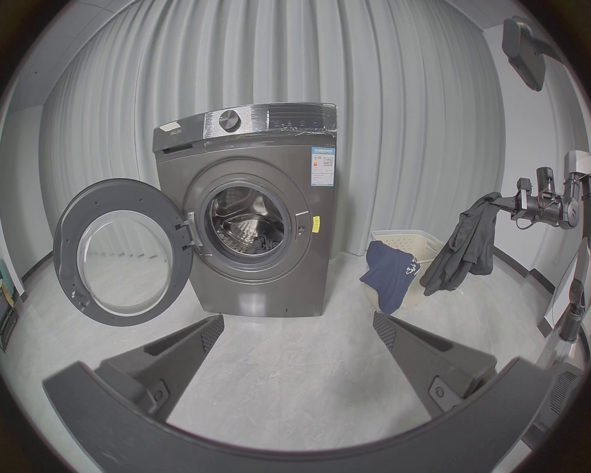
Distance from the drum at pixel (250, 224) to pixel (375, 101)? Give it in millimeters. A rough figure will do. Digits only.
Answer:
1060
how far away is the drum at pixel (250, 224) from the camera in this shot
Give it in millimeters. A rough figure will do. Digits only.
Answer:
842
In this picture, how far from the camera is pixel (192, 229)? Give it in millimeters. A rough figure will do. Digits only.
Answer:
516
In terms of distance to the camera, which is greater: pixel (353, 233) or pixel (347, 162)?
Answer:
pixel (353, 233)
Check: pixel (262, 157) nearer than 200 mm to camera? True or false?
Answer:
false
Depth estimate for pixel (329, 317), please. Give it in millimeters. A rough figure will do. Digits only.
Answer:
717
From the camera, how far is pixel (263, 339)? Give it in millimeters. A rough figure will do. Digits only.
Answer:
608
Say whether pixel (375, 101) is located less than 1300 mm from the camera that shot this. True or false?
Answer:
true
